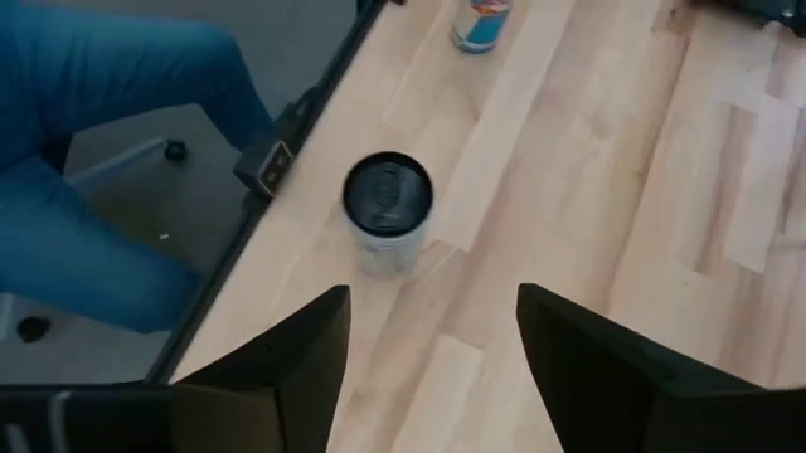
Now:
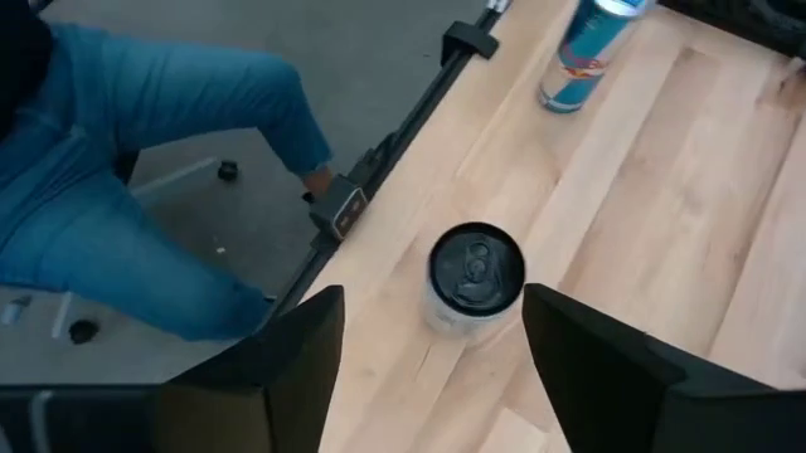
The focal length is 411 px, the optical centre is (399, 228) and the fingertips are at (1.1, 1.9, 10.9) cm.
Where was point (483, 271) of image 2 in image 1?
[395, 196]
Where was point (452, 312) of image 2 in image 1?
[374, 240]
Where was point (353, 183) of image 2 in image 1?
[275, 137]
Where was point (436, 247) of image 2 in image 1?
[348, 179]
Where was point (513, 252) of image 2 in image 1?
[420, 175]
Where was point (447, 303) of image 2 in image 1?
[367, 232]
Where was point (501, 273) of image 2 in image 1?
[411, 195]
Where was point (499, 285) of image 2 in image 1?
[410, 205]
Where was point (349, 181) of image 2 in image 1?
[271, 137]
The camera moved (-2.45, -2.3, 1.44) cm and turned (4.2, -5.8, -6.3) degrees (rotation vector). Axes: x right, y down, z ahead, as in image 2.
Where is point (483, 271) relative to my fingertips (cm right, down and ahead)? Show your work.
Match in image 1: (395, 196)
Lens distortion: small
Corrected for the turn = (395, 196) rotated by (-4.2, 5.8, 6.3) degrees = (438, 228)
Shift in x = 438 - 483 = -45 px
Pixels from centre = 438 - 399 = 39 px
Depth = (focal length · move right - pixels from centre · move ahead) / shift = (411 · (-2.45) - 39 · 1.44) / (-45) = (-1006.95 - 56.16) / (-45) = -1063.11 / (-45) = 23.6 cm
Right of the camera = (x - centre x) · depth / focal length = (483 - 399) · 23.6 / 411 = 4.8 cm
Down from the camera = (y - centre y) · depth / focal length = (271 - 228) · 23.6 / 411 = 2.5 cm
From the fingertips = (right, down, depth) - fingertips = (4.8, 2.5, 23.6) - (1.1, 1.9, 10.9) = (3.7, 0.6, 12.7) cm
If I closed now, would that point be between the fingertips? no
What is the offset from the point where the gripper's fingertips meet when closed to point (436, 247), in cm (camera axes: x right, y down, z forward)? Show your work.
Match in image 1: (348, 179)
Lens distortion: small
Corrected for the turn = (348, 179) rotated by (-4.2, 5.8, 6.3) degrees = (394, 207)
Shift in x = 394 - 436 = -42 px
Pixels from centre = 394 - 399 = -5 px
Depth = (focal length · move right - pixels from centre · move ahead) / shift = (411 · (-2.45) - (-5) · 1.44) / (-42) = (-1006.95 - (-7.2)) / (-42) = -999.75 / (-42) = 23.8 cm
Right of the camera = (x - centre x) · depth / focal length = (436 - 399) · 23.8 / 411 = 2.1 cm
Down from the camera = (y - centre y) · depth / focal length = (247 - 228) · 23.8 / 411 = 1.1 cm
From the fingertips = (right, down, depth) - fingertips = (2.1, 1.1, 23.8) - (1.1, 1.9, 10.9) = (1.0, -0.8, 12.9) cm
If I closed now, would that point be between the fingertips? no
